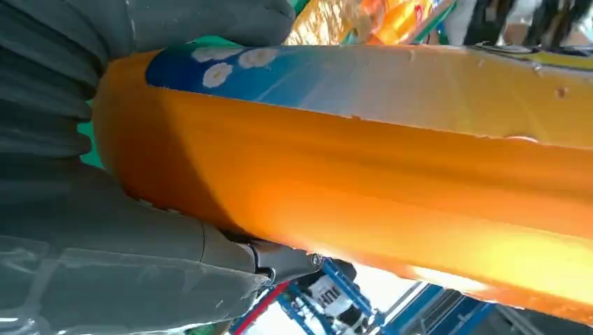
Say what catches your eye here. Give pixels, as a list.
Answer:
- bottle (385, 154)

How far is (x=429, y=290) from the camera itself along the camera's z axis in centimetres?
391.0

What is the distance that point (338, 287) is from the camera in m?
2.225
